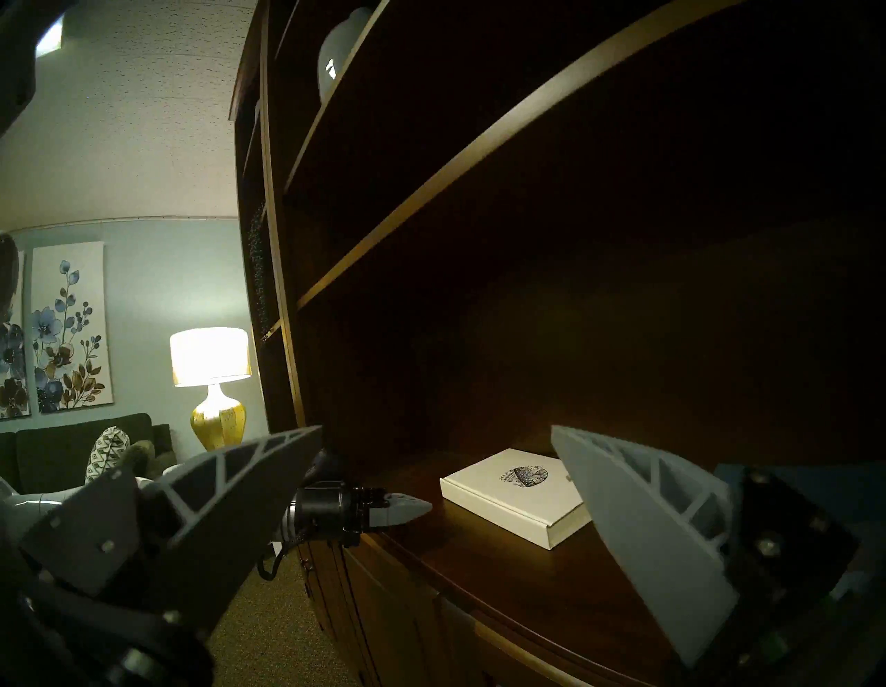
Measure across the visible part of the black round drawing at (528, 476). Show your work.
Real span ≈ 7.3 cm
Edge pixels: (499, 478), (547, 475)
Apparent span = √((547 − 499)² + (478 − 475)²) = 48 px
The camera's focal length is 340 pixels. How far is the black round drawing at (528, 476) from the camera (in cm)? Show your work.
Distance from the camera = focal length × real span ÷ apparent span = 340 × 7.3 ÷ 48 = 51.7 cm
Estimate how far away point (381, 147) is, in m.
0.604
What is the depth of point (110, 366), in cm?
215.6
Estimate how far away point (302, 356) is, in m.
0.701
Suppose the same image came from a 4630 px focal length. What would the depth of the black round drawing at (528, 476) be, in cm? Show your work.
Distance from the camera = focal length × real span ÷ apparent span = 4630 × 7.3 ÷ 48 = 704.1 cm
